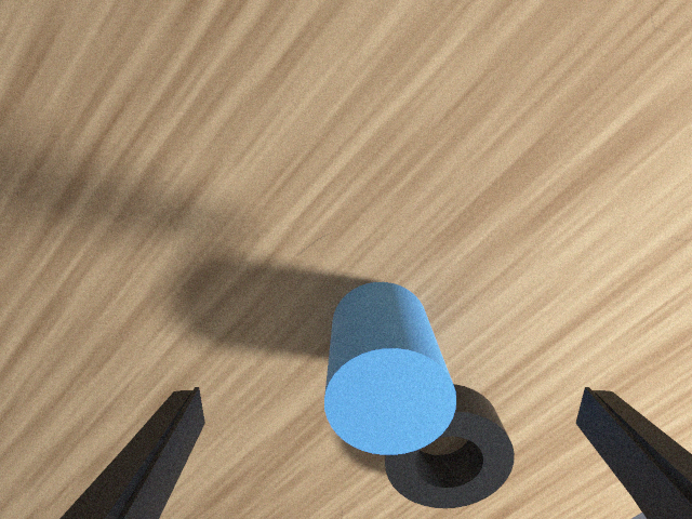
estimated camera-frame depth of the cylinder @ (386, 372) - 0.118 meters
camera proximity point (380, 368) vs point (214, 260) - point (380, 368)
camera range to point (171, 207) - 0.155 meters
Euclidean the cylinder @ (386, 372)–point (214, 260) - 0.090 meters
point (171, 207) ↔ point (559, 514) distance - 0.262 meters
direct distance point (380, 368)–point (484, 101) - 0.104 meters
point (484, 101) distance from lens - 0.139 meters
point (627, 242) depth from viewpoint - 0.156 meters
